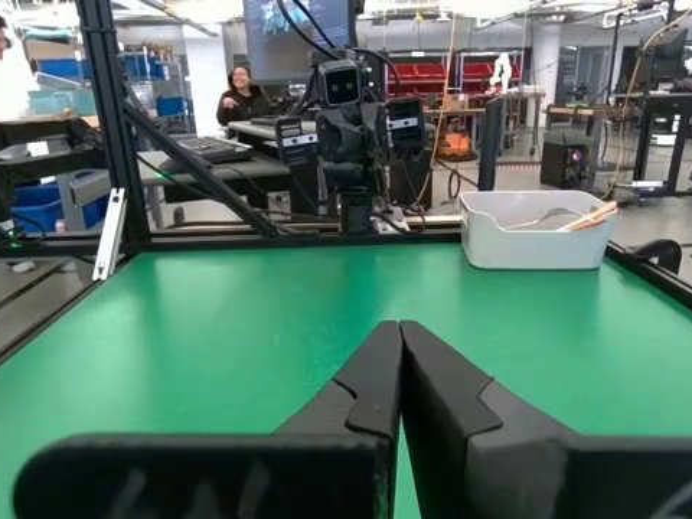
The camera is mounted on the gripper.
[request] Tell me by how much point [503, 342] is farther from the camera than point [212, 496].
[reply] 42.9 cm.
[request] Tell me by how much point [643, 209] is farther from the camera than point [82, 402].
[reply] 373.0 cm.
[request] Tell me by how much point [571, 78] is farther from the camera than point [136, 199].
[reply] 371.1 cm.
